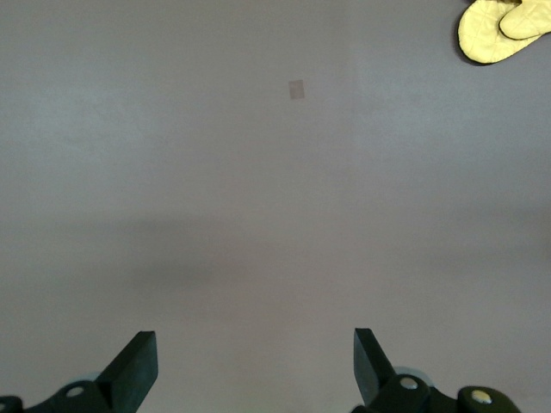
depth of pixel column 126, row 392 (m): 0.121
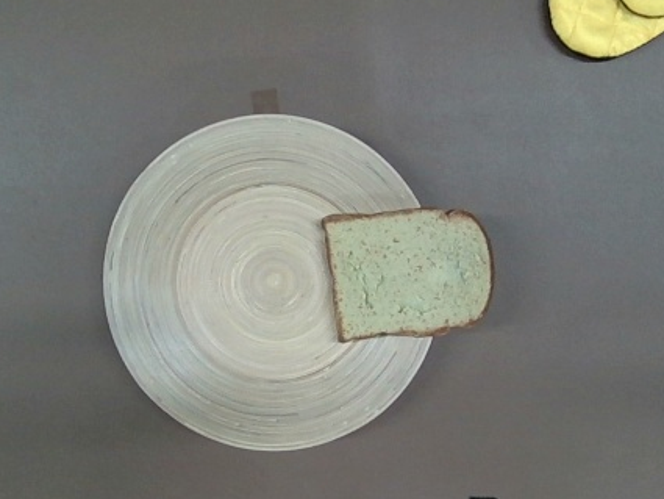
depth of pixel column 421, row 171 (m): 0.570
